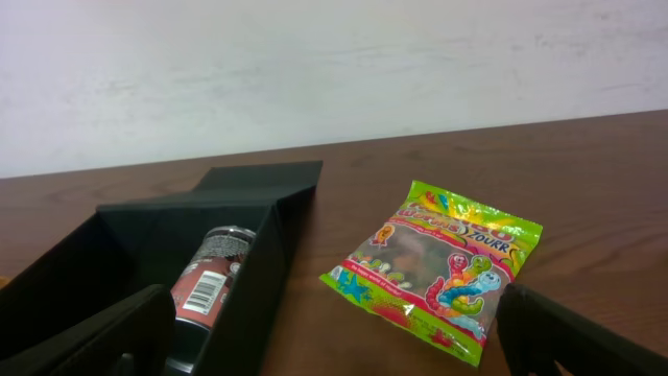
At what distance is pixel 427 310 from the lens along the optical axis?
0.26 meters

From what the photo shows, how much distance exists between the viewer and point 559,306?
0.08 metres

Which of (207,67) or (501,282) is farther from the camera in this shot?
(207,67)

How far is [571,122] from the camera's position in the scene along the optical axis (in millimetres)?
561

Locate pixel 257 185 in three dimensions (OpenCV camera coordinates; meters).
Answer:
(-0.112, -0.001, 0.514)

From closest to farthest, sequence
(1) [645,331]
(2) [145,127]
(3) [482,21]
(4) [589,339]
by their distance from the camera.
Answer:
1. (4) [589,339]
2. (1) [645,331]
3. (3) [482,21]
4. (2) [145,127]

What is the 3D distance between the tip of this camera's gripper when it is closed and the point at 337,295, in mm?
228

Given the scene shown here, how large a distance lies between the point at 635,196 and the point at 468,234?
220 millimetres

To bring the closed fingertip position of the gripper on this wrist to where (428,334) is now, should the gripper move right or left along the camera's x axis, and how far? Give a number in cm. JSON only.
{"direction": "right", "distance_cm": 7.3}

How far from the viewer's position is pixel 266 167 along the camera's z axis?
0.56 metres

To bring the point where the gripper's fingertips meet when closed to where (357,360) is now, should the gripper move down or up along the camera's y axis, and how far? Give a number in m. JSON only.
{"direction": "down", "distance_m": 0.097}

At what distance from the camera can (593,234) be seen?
0.33 m

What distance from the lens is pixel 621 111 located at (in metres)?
0.56

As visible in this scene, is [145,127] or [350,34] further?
[145,127]

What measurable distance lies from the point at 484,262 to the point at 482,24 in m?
0.40

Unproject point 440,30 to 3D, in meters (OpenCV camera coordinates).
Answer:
(0.170, -0.239, 0.519)

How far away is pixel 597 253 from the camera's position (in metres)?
0.31

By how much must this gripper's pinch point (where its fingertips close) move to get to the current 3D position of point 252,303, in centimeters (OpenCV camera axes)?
(-5.8, 5.2, 15.5)

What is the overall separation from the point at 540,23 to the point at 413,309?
49.0 centimetres

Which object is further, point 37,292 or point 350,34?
point 350,34

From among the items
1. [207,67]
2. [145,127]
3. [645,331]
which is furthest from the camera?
[145,127]

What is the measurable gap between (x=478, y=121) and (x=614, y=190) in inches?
9.41

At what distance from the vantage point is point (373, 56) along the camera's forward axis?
1.782 feet

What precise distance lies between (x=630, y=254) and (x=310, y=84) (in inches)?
18.41

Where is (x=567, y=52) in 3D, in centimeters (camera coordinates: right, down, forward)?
(37.0, -20.9, 52.5)

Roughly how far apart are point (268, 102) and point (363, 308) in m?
0.41

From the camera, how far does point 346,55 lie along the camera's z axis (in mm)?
544
